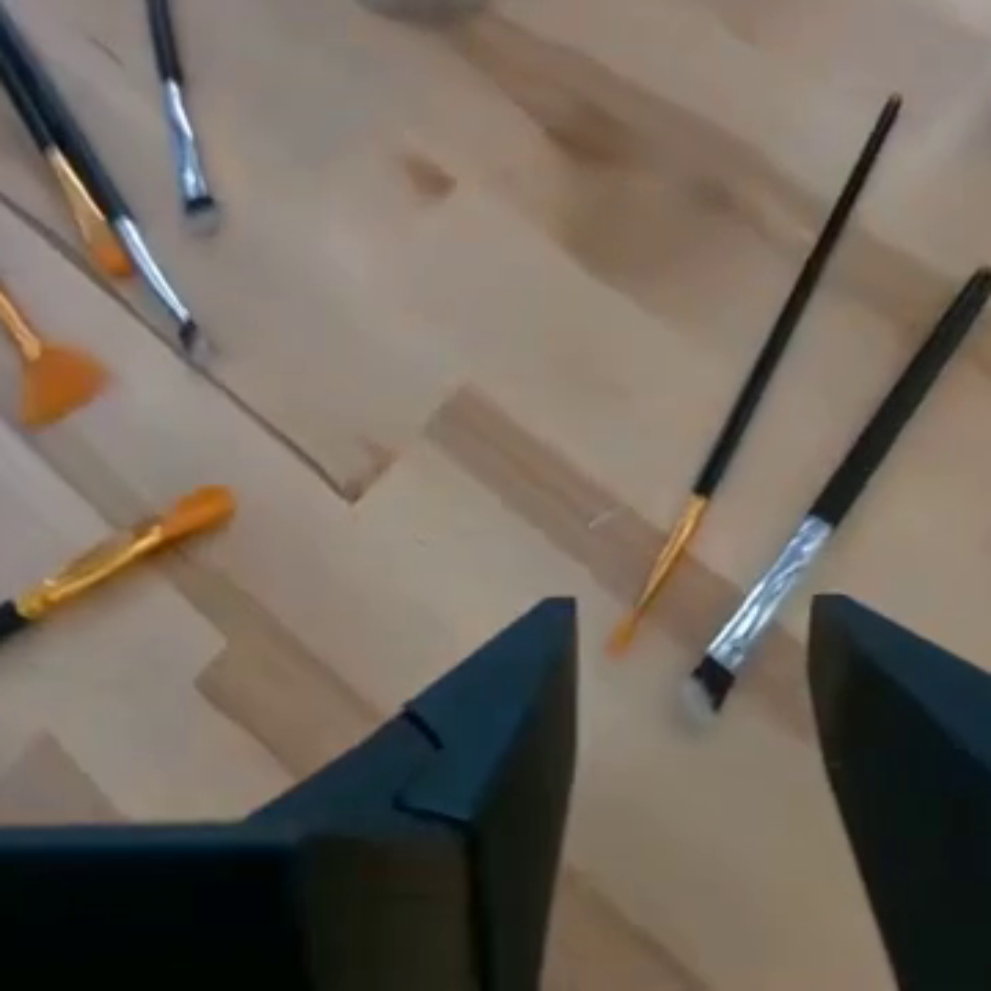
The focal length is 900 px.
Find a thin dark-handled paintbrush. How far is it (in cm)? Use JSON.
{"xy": [717, 675], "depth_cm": 20.8}
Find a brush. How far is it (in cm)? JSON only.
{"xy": [183, 139], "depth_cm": 26.2}
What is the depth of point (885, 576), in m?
0.216
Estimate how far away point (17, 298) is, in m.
0.252
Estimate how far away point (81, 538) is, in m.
0.229
